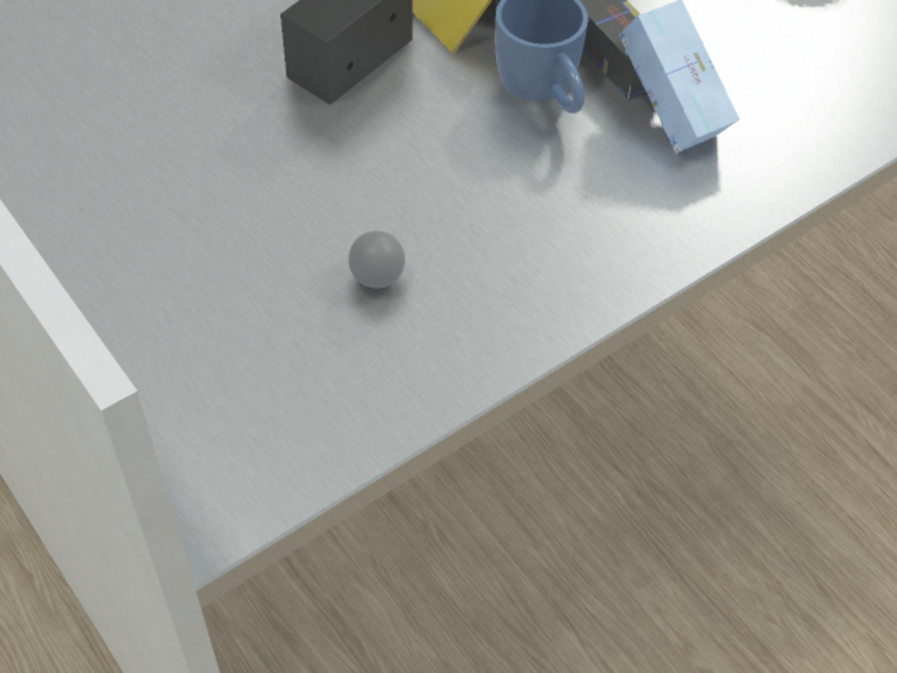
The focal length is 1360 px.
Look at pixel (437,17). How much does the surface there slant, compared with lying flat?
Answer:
48 degrees.
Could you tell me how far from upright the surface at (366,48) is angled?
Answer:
0 degrees.
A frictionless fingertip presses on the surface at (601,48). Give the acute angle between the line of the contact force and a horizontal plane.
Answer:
0 degrees.
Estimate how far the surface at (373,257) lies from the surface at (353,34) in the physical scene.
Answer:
0.222 m.
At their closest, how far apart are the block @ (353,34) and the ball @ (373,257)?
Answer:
0.167 m.
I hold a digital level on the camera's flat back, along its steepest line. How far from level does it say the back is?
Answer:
36 degrees.
